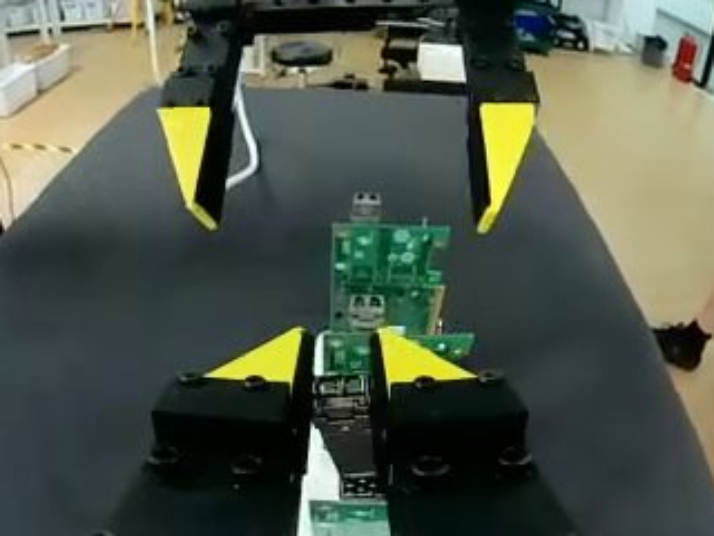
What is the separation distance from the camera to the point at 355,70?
286.2 cm

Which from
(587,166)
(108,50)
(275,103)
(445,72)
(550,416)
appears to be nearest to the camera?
(550,416)

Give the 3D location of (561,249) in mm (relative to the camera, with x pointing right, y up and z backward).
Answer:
(216, 13, -471)

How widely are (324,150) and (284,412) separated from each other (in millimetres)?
558

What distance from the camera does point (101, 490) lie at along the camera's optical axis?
26.1cm

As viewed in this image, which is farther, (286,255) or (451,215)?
(451,215)

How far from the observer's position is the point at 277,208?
508mm

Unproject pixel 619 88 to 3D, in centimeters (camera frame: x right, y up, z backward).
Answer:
(198.3, 124.8, -295.6)

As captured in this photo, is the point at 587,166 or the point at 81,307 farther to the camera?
the point at 587,166

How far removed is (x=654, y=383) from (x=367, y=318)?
0.293 metres

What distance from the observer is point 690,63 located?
3280mm

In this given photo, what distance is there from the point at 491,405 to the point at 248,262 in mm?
384

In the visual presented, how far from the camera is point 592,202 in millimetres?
1850

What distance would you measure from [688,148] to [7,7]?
20.451 feet

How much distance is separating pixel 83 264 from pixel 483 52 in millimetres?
422

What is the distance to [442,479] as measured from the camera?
7.3 centimetres

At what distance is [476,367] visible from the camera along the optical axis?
36.2cm

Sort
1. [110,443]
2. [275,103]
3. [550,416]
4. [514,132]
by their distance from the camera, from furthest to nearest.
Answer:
[275,103]
[550,416]
[110,443]
[514,132]

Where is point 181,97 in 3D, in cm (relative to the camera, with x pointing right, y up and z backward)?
(-6.1, 5.7, -14.8)

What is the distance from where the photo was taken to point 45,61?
8.360ft

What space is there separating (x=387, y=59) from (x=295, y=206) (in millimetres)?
2694

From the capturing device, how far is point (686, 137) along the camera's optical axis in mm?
2384
